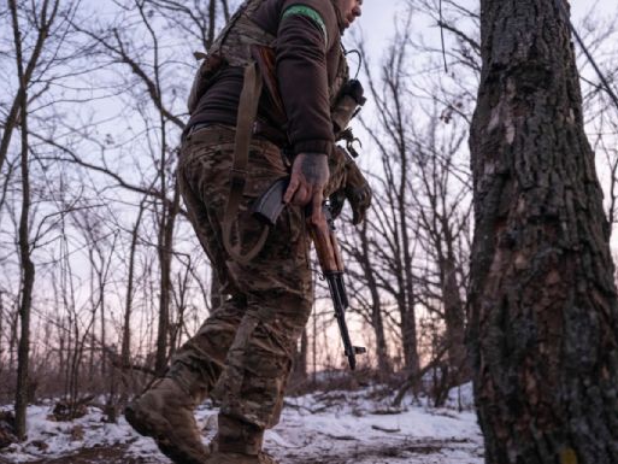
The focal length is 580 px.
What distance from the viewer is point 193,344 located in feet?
6.80

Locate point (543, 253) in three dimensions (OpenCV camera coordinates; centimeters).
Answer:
(48, 4, 123)

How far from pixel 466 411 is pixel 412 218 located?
660 cm

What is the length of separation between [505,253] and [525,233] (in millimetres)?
60

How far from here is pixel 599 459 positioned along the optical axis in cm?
109

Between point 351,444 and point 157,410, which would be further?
point 351,444

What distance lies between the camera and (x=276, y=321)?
1.93 m

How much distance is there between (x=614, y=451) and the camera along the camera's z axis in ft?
3.60

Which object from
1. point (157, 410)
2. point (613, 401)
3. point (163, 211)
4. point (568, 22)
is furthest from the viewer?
point (163, 211)

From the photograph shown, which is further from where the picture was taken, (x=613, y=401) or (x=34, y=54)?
(x=34, y=54)

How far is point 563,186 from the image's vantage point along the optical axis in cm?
130

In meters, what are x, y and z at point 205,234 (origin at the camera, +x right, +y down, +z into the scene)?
(-0.40, 0.01, 2.21)

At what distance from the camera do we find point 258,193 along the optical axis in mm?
1966

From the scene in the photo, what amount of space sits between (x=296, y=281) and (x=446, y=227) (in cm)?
928

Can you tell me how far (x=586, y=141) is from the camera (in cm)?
141

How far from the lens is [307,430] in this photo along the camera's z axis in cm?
396

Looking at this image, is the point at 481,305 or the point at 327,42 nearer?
the point at 481,305

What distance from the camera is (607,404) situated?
1.13 meters

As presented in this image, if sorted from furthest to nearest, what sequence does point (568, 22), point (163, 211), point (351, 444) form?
point (163, 211) > point (351, 444) > point (568, 22)

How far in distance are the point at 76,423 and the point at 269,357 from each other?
7.98 feet

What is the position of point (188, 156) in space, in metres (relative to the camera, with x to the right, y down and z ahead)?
(-0.45, -0.28, 2.13)

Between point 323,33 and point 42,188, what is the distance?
9.88ft

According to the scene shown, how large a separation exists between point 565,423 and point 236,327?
1274 mm
